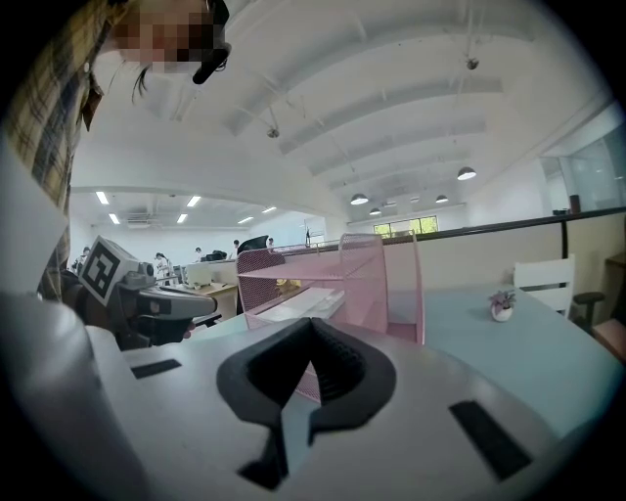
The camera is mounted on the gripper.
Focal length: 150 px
How far from the camera would you say the spot at (224, 133) is in m?
Approx. 2.21 m.
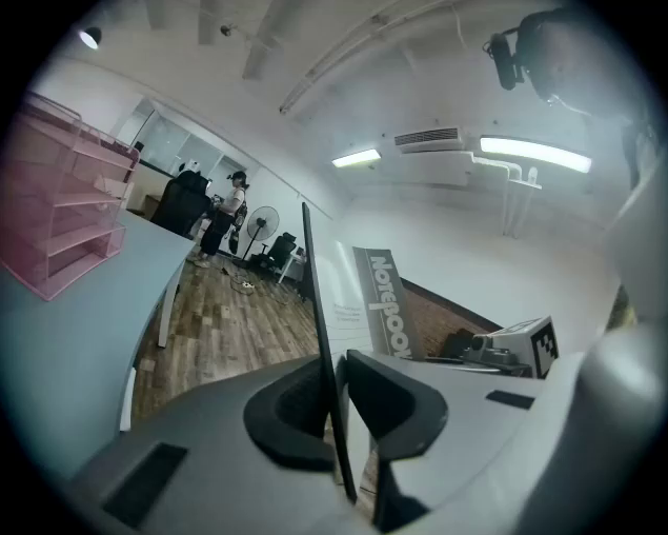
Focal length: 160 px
How far from the camera would you say the spot at (260, 171) is in m?
Approx. 3.14 m.
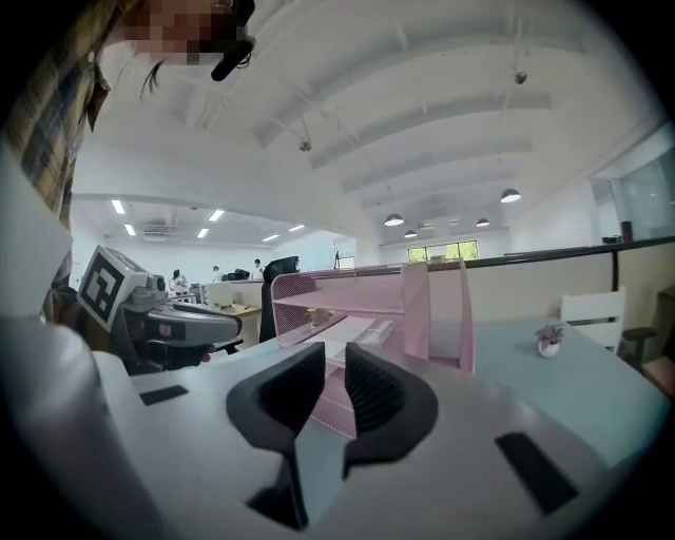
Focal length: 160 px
How far from the camera would you say the spot at (315, 200) is in m?
Approx. 3.67 m.
